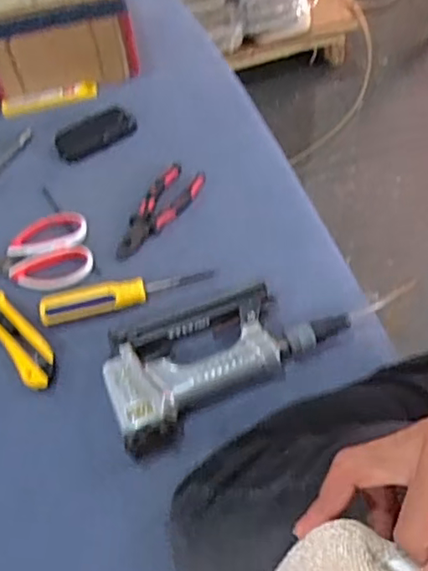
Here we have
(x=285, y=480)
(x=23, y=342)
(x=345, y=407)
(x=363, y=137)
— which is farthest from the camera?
(x=363, y=137)

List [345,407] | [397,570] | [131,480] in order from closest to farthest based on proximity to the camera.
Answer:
1. [397,570]
2. [345,407]
3. [131,480]

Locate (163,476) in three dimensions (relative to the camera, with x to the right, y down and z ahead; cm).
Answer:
(-4.8, 18.3, 57.5)

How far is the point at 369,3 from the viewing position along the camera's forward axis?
7.732 feet

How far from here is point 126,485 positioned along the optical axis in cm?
58.3

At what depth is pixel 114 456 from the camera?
0.59 meters

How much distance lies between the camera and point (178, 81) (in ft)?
2.97

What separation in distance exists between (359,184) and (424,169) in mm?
212

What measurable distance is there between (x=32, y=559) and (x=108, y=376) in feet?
0.62

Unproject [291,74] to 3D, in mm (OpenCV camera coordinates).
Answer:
(267, -729, 2097)

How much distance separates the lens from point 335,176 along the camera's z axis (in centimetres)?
178.6

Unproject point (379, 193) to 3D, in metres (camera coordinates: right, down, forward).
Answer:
(0.487, -0.270, 1.760)

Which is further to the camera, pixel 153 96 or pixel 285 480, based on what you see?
pixel 153 96

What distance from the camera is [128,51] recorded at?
0.89 meters

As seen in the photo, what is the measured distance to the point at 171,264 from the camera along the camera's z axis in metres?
0.69

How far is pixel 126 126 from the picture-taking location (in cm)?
84.1

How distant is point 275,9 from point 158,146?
1.41 meters

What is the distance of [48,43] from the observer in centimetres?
83.7

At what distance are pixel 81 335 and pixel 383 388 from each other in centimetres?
32.3

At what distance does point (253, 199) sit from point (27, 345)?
323mm

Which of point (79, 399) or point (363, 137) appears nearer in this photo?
point (79, 399)

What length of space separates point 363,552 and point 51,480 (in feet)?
1.29

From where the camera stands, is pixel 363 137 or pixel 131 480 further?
pixel 363 137
